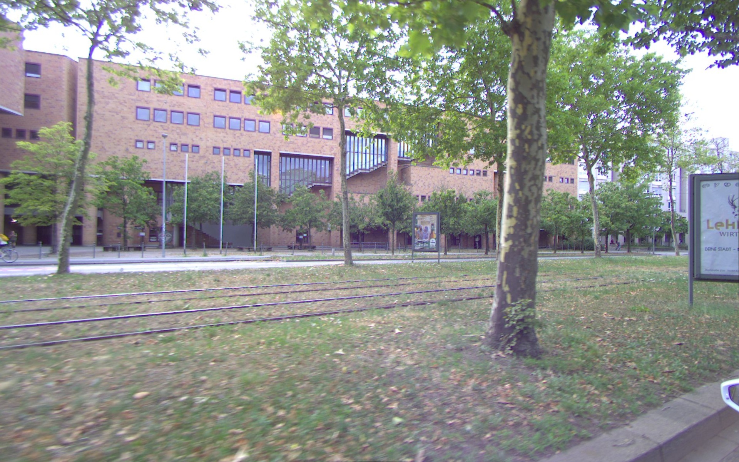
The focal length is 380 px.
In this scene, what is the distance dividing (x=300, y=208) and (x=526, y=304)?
121 ft

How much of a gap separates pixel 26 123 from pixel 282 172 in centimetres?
2799

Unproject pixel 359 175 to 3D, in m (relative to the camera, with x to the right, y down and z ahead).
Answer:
(-1.93, -8.43, 57.33)

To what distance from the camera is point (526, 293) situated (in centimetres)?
403

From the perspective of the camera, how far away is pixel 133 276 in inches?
446

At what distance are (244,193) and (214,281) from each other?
1031 inches

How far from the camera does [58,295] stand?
8483 mm

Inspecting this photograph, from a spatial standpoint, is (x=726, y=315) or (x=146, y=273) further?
(x=146, y=273)

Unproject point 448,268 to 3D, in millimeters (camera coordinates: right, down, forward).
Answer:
(3277, 1426, 16295)

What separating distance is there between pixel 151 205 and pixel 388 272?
1430 inches

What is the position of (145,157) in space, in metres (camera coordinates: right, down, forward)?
(-21.60, -6.96, 36.09)

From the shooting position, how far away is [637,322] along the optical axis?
5.54 metres

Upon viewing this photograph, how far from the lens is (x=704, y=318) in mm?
6115

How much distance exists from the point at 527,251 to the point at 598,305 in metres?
4.35

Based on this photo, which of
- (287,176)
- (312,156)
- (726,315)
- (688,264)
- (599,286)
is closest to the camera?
(726,315)

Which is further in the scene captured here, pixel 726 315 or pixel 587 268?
pixel 587 268

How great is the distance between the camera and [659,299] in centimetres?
801

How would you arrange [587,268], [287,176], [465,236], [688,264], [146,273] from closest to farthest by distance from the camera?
[688,264], [146,273], [587,268], [287,176], [465,236]

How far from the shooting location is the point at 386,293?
914 cm

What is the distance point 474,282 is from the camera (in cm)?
1119

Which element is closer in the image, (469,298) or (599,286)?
(469,298)

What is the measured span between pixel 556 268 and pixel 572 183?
190 feet

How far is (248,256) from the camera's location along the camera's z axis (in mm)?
26661
